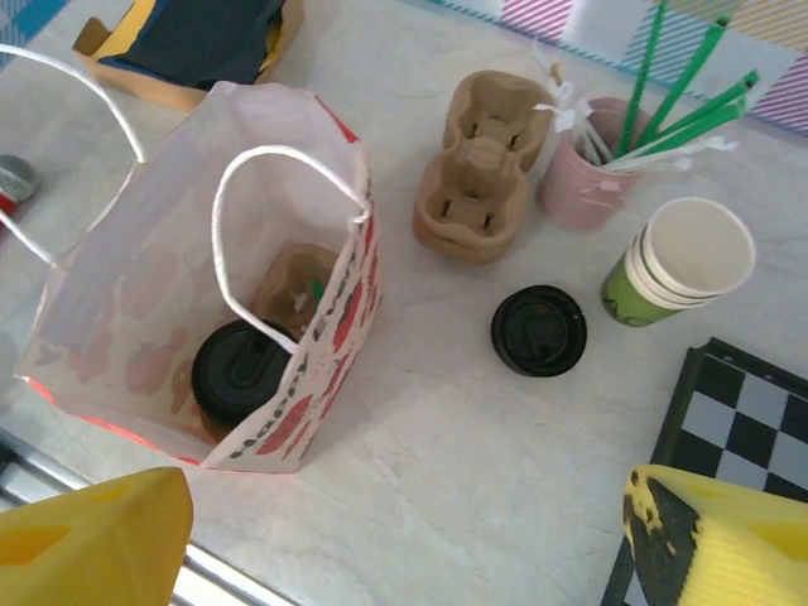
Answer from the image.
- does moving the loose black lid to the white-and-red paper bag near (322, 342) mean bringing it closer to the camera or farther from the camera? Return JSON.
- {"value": "closer"}
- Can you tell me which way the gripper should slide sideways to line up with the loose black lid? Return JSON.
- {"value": "right"}
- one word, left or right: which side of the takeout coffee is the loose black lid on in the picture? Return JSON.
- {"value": "right"}
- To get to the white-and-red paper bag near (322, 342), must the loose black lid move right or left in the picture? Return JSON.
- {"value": "left"}
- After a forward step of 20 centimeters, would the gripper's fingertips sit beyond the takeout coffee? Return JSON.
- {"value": false}
